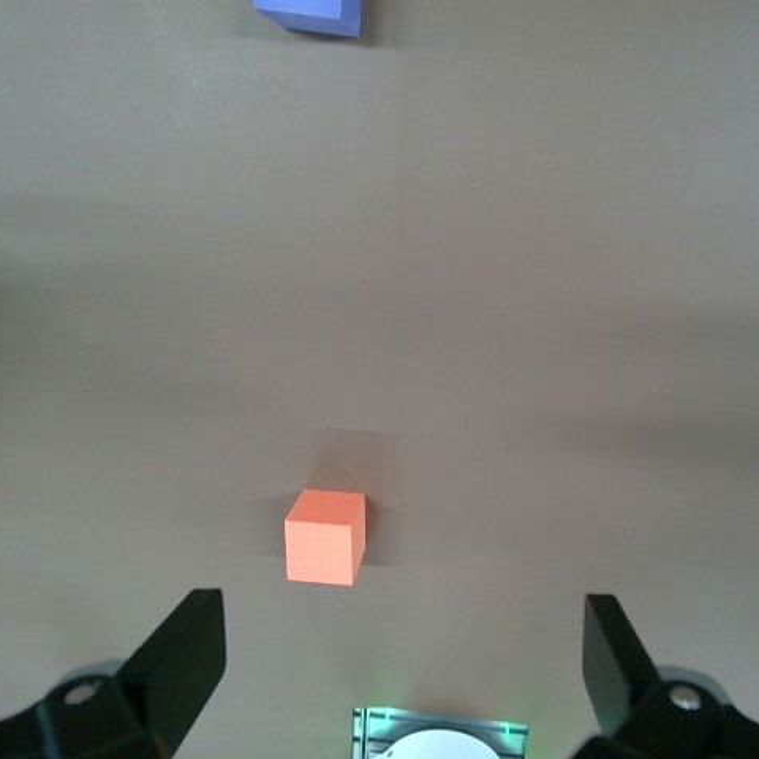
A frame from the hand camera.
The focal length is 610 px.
The orange block is at a depth of 54.0 centimeters.
Aligning the TCP with the orange block requires a shift to the left.
